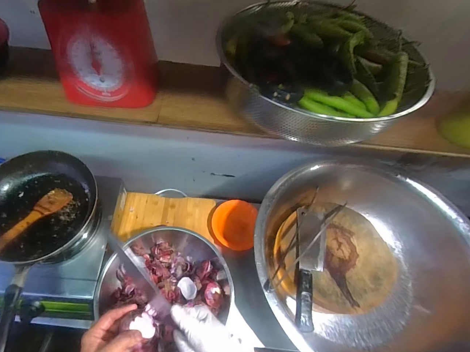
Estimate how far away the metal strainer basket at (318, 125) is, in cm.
34.6
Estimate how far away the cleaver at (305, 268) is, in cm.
61.3
